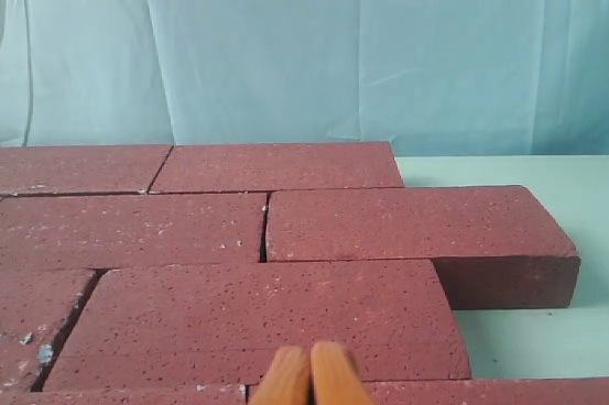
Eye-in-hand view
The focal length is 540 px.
Input: Is the brick field still farther away than 40 cm along the line the tool tip is pointing? (Y/N)
Output: N
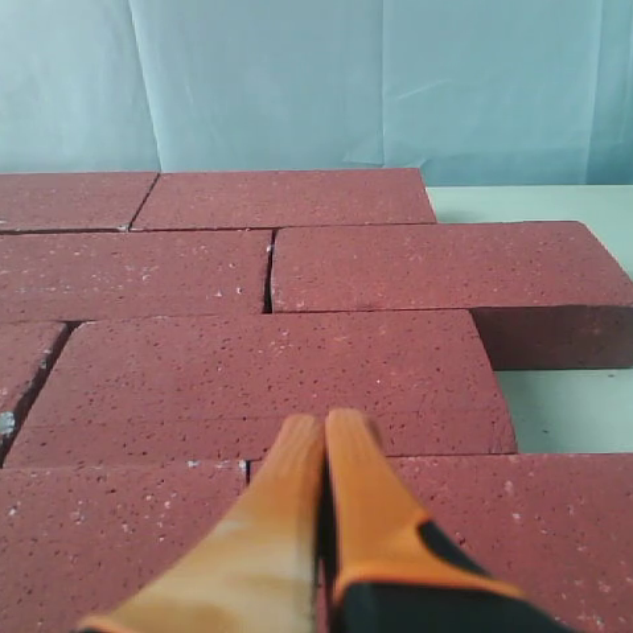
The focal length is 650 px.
Input: Is the laid bricks still farther away than 49 cm along the line the tool tip is pointing? (Y/N)
Output: N
